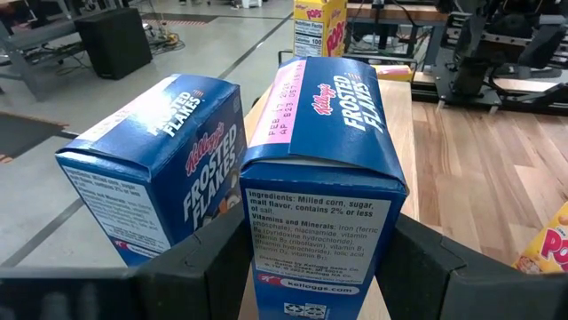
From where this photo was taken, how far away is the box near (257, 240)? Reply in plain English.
Looking through the camera, the box near (257, 240) is about 87mm away.
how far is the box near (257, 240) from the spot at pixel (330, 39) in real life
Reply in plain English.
The straight-line distance between the spot at pixel (330, 39) and the box near (257, 240) is 304mm.
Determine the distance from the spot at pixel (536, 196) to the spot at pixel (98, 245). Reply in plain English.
The straight-line distance between the spot at pixel (536, 196) and the spot at pixel (98, 245) is 1676mm.
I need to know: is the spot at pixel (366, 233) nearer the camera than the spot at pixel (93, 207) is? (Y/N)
Y
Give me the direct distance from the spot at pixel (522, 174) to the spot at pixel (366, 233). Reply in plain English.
Taking depth into account, the spot at pixel (522, 174) and the spot at pixel (366, 233) are 545mm apart.
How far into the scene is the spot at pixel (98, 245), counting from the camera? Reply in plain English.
The spot at pixel (98, 245) sits 1410mm from the camera.
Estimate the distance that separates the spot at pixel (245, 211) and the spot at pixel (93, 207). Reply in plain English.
As the crow flies, the spot at pixel (245, 211) to the spot at pixel (93, 207) is 79mm.
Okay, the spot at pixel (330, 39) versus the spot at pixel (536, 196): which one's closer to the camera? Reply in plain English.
Looking at the spot at pixel (330, 39) and the spot at pixel (536, 196), the camera sits closer to the spot at pixel (330, 39).
